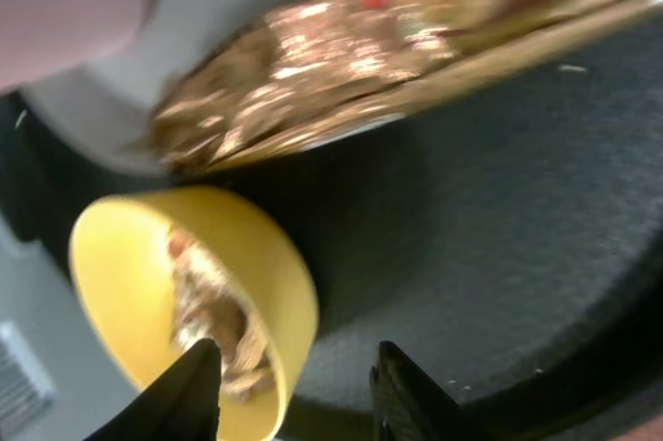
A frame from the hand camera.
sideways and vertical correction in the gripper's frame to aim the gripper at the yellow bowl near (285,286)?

0.003 m to the left, 0.021 m down

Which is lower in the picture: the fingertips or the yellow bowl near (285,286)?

The fingertips

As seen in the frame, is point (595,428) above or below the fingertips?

Below

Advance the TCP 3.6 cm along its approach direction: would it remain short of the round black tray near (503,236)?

Yes

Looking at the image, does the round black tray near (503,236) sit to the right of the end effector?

Yes

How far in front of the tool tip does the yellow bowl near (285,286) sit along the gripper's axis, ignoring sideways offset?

0.058 m

